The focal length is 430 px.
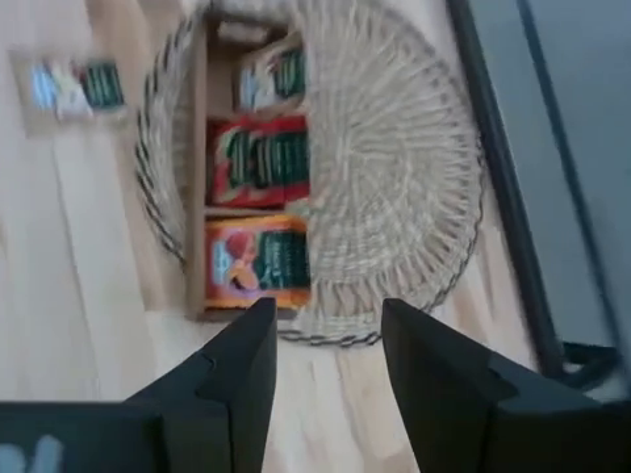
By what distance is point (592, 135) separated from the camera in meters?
2.04

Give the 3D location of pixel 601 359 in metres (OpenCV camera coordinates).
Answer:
(0.319, 0.138, 0.496)

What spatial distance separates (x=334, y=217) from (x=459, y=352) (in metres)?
0.34

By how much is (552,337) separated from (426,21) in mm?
388

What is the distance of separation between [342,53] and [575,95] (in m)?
2.02

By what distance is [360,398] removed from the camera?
0.40 meters

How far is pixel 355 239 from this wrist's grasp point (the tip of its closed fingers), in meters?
0.31

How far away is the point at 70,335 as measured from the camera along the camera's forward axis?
0.31m

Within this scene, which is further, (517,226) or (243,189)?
(517,226)

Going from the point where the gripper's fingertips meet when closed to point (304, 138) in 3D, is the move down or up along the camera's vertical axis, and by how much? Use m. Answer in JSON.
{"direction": "up", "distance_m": 0.094}

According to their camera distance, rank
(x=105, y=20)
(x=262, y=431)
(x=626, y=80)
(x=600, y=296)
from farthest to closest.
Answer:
(x=626, y=80)
(x=600, y=296)
(x=105, y=20)
(x=262, y=431)

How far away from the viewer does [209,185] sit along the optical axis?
13.00 inches

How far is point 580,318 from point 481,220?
5.373ft

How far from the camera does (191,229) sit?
329mm

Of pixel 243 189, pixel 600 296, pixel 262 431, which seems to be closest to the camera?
pixel 262 431

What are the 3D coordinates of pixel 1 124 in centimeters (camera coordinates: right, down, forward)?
(-24.0, -8.6, 31.1)

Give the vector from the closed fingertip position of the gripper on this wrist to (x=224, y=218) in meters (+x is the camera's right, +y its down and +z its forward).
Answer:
(-0.075, -0.033, 0.218)

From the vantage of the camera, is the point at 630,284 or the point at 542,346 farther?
the point at 630,284

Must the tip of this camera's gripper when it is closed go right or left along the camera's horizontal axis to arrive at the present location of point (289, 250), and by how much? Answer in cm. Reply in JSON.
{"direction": "left", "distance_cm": 2.3}

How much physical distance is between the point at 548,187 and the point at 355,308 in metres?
1.77

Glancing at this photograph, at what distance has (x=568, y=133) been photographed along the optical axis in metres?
1.98

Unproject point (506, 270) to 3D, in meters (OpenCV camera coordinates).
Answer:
(0.217, 0.038, 0.500)

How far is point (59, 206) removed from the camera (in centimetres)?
32.0

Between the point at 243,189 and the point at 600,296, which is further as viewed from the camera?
the point at 600,296

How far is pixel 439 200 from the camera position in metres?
0.47

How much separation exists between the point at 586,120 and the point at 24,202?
7.632 feet

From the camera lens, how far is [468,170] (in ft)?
1.62
